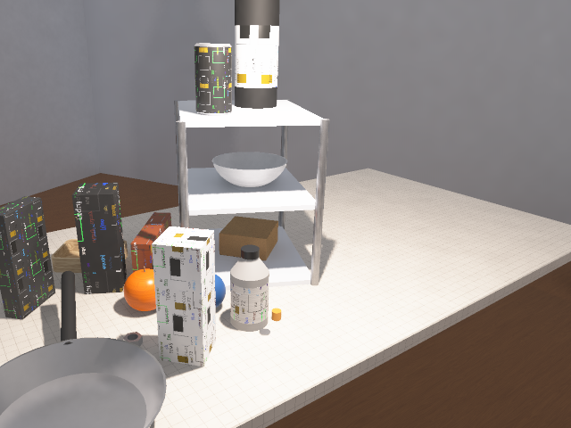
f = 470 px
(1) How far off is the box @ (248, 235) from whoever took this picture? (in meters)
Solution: 0.990 metres.
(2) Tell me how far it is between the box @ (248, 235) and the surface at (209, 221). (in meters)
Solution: 0.270 metres.
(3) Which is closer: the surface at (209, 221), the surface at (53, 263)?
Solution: The surface at (53, 263).
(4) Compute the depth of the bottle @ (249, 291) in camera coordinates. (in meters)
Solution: 0.743 metres.
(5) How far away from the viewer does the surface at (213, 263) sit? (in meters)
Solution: 0.687 metres.
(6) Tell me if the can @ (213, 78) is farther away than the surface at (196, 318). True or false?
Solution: True.
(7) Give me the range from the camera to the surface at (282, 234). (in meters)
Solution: 1.137 metres.
